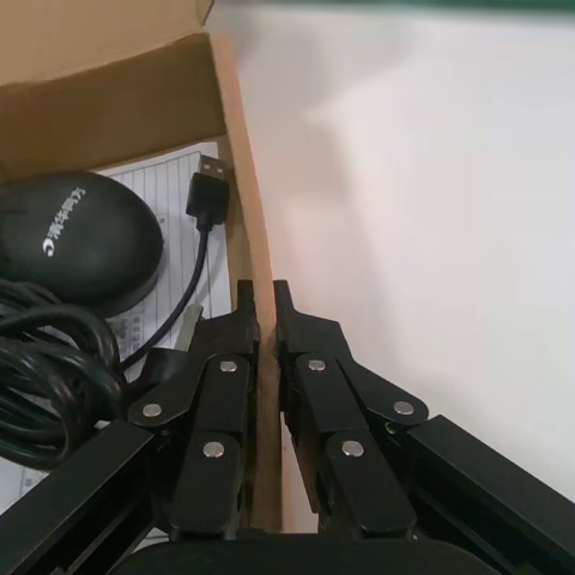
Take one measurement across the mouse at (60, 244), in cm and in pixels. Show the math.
True size: about 4.9 cm
Edges: (44, 288), (88, 171)
Apparent size = sqrt((88 - 44)^2 + (288 - 171)^2) = 125 px
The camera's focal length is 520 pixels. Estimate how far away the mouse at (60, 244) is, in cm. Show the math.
Depth = focal length * true size / apparent size = 520 * 4.9 / 125 = 20.4 cm
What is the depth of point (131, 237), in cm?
19.5
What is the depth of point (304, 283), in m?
0.21
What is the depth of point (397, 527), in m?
0.07
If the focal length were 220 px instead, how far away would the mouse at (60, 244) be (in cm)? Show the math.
Depth = focal length * true size / apparent size = 220 * 4.9 / 125 = 8.6 cm
